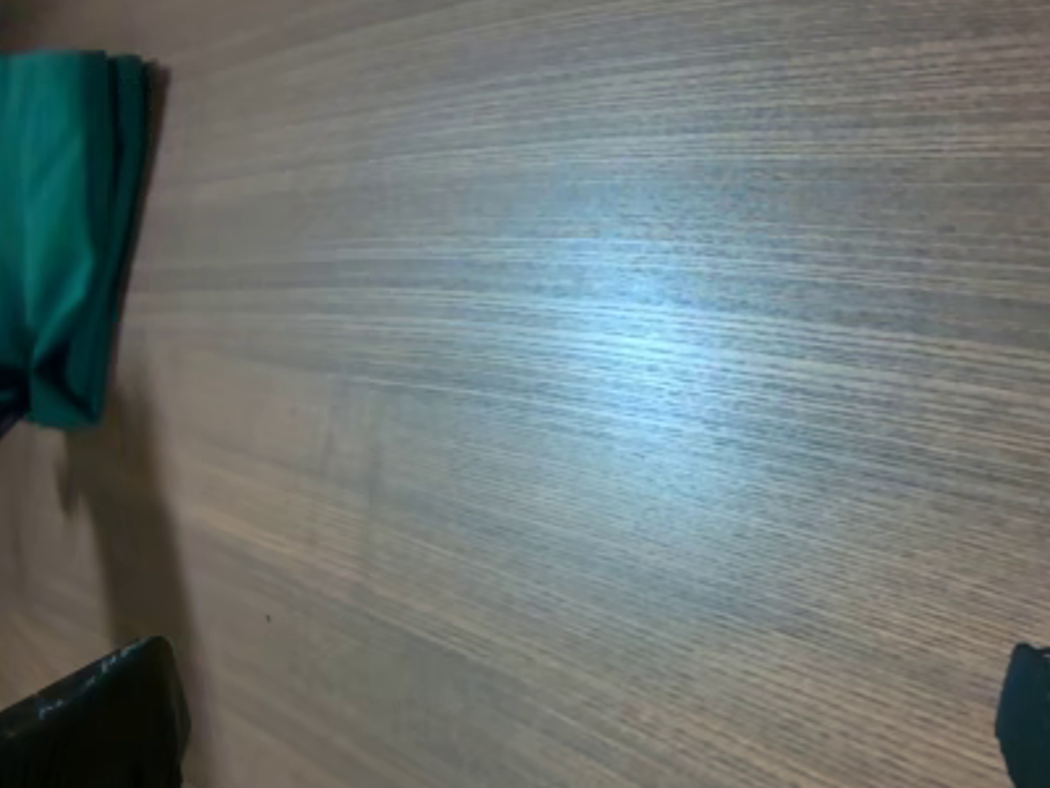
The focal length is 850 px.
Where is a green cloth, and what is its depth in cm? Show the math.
Position in the image: (58, 100)
Edge pixels: (30, 388), (62, 54)
Size in the image = sqrt((62 - 30)^2 + (388 - 54)^2) = 336 px
Actual size ≈ 21.8 cm
Distance = focal length * actual size / size in the image = 850 * 21.8 / 336 = 55.1 cm
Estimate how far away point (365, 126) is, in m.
0.430
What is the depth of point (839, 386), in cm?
26.9
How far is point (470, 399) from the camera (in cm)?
36.4
